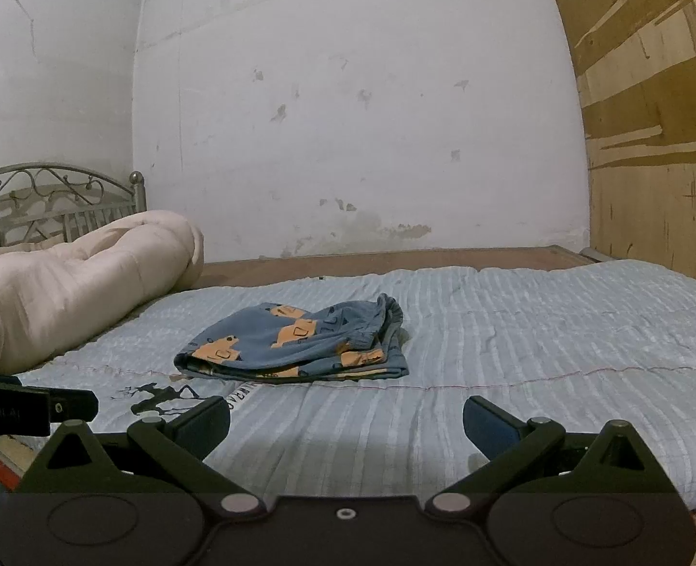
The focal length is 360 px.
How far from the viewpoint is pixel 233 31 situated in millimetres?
1449

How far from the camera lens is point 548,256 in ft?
3.76

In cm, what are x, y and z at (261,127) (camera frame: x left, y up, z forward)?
(39.7, 72.9, 154.3)

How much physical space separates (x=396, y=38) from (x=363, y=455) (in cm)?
164.4

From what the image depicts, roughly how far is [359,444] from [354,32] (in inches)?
66.16

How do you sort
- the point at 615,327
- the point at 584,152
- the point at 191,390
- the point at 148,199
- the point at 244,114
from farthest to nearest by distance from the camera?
the point at 148,199 > the point at 244,114 > the point at 584,152 > the point at 615,327 > the point at 191,390

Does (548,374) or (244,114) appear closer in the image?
(548,374)

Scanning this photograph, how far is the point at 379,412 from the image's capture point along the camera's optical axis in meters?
0.24

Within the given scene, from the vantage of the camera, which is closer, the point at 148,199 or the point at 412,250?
the point at 412,250

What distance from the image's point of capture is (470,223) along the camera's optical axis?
56.47 inches

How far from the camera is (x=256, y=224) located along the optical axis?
165.8 centimetres

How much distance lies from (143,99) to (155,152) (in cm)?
36.7

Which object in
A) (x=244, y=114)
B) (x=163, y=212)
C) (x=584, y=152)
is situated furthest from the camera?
(x=244, y=114)

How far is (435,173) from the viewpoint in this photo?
1424mm

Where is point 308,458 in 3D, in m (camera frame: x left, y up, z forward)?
(0.024, -0.103, 0.194)

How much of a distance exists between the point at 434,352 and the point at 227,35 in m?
1.88

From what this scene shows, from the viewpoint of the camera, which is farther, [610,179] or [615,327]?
[610,179]

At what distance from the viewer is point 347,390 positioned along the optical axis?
0.932ft

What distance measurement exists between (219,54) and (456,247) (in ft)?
4.94

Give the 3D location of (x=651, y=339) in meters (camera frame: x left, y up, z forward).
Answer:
(-0.349, -0.055, 0.301)

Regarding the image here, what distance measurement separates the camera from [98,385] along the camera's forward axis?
0.33 m

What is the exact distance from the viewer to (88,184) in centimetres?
138.2

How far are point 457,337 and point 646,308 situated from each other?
31.0cm
